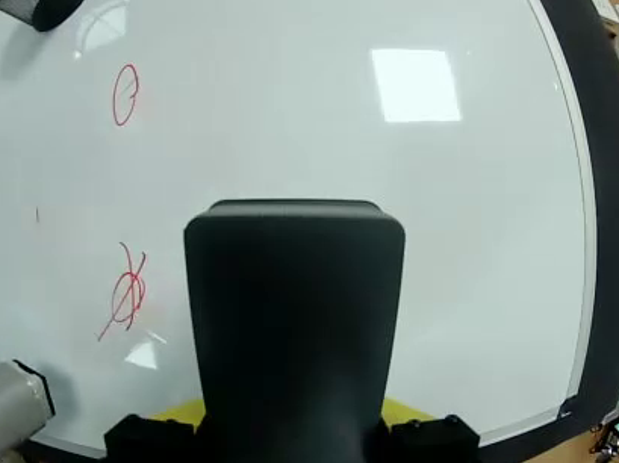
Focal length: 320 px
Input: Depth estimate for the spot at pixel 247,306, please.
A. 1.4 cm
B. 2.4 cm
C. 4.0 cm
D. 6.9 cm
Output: D
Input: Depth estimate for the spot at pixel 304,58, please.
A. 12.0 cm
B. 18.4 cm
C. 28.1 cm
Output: B
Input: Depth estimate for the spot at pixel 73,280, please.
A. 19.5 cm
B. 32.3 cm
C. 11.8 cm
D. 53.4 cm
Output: A
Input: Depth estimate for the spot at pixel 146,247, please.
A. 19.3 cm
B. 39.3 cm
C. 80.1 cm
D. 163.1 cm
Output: A
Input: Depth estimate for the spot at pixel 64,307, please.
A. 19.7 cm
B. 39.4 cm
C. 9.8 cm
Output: A
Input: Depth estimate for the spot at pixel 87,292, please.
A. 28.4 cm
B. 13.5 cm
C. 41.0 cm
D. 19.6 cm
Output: D
